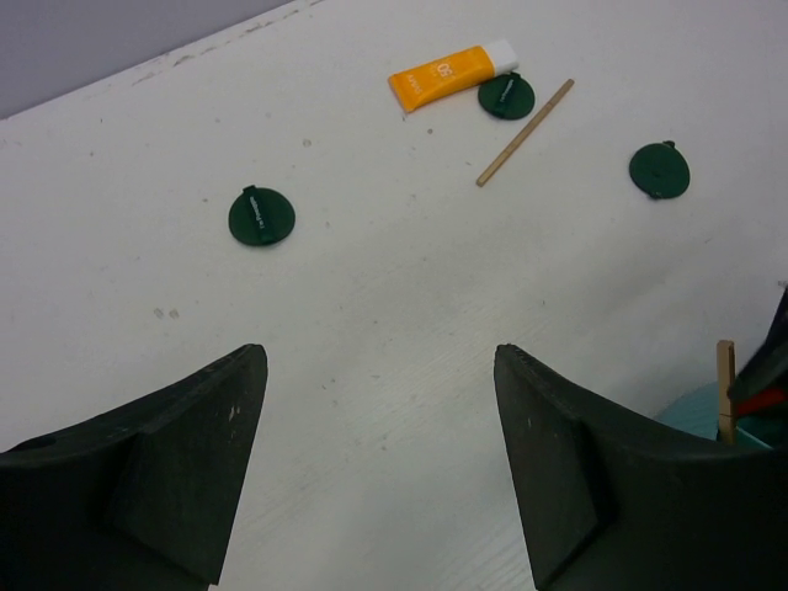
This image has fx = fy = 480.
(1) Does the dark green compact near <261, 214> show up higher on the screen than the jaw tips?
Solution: Yes.
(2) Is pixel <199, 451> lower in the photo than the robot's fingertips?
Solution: Yes.
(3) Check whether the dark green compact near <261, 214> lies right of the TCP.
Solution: no
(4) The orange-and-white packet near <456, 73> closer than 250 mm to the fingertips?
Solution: no
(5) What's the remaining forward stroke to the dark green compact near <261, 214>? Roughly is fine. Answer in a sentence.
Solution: Counting only the direction the gripper points, the dark green compact near <261, 214> is ahead of the jaw tips by 0.21 m.
